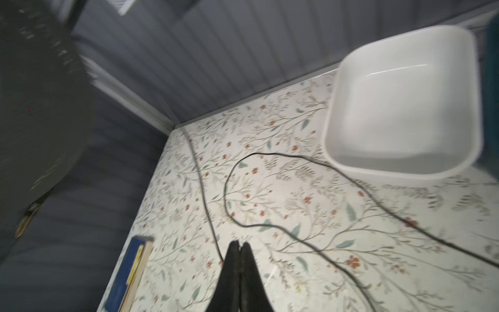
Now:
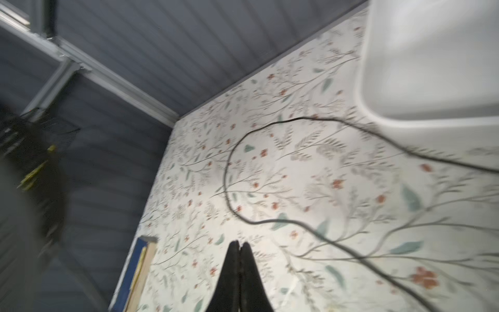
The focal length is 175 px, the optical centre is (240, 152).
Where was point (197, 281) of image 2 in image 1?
[194, 273]
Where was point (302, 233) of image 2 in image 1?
[281, 234]
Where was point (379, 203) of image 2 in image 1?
[332, 215]
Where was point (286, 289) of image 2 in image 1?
[268, 274]
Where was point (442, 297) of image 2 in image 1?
[361, 272]
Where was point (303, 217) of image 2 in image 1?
[282, 223]
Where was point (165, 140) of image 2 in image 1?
[160, 146]
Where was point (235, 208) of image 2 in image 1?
[230, 214]
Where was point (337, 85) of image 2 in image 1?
[313, 126]
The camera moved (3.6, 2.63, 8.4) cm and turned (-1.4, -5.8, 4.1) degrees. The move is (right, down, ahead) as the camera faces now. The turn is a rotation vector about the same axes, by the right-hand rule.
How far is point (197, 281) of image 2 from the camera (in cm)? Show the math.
Same point in image 1: (194, 273)
Lens distortion: small, but non-square pixels can throw off triangulation
Depth by eye ~ 32.5 cm
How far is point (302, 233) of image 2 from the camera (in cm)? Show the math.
Same point in image 1: (281, 234)
Lens distortion: small
Corrected for the turn = (281, 234) rotated by (1.4, 5.8, -4.1) degrees = (305, 227)
Parallax in y = 227 - 233 = -6 px, too small to triangulate
Depth by eye ~ 23.4 cm
